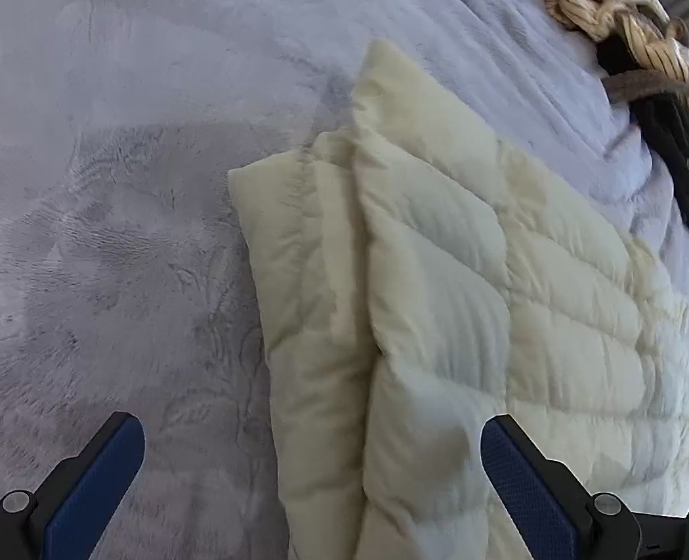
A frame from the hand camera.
Q1. The spot at pixel x=318, y=23 farther than the spot at pixel x=176, y=482 by?
A) 5 cm
B) 3 cm
C) 9 cm
D) 1 cm
A1. C

Q2. The spot at pixel x=590, y=337 farther than the spot at pixel x=99, y=461 by?
A) 24 cm
B) 99 cm
C) 49 cm
D) 12 cm
A2. D

Q3. Please report how much more distance separates the camera from the spot at pixel x=279, y=44 than from the spot at pixel x=355, y=200.
A) 6 cm
B) 12 cm
C) 22 cm
A3. A

Q4. Range to the spot at pixel x=121, y=317?
A) 14 cm
B) 29 cm
A4. A

